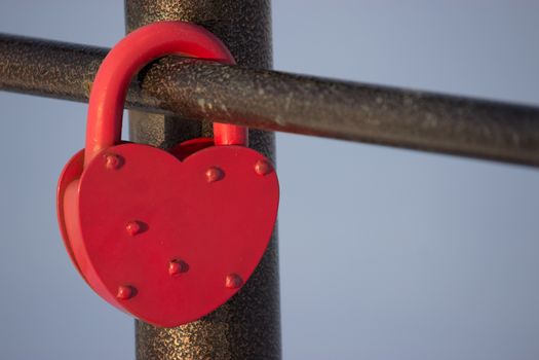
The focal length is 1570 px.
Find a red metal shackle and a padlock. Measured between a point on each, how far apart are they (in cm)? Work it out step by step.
Red metal shackle: at (138, 59), depth ~ 53.4 cm
Padlock: at (164, 196), depth ~ 54.3 cm
Offset in the image plane ~ 4.8 cm
Depth offset = 54.3 - 53.4 = 0.9 cm
Distance = sqrt(offset in the image plane**2 + depth offset**2) = sqrt(4.8**2 + 0.9**2) = 4.9 cm
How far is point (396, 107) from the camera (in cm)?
41.4
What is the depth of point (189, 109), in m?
0.484
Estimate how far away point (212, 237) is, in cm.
55.0
